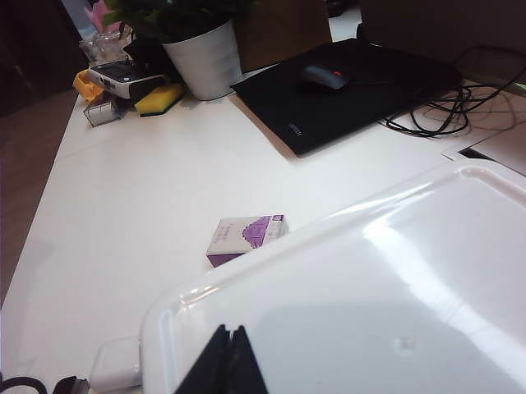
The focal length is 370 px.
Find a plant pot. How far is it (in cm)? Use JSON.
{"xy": [205, 59], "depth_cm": 76.1}
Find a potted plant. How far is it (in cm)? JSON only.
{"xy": [194, 29], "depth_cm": 73.6}
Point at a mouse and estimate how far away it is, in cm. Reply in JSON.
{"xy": [327, 77], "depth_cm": 61.0}
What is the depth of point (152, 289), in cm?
39.8
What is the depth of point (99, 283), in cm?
43.0
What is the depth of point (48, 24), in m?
4.15
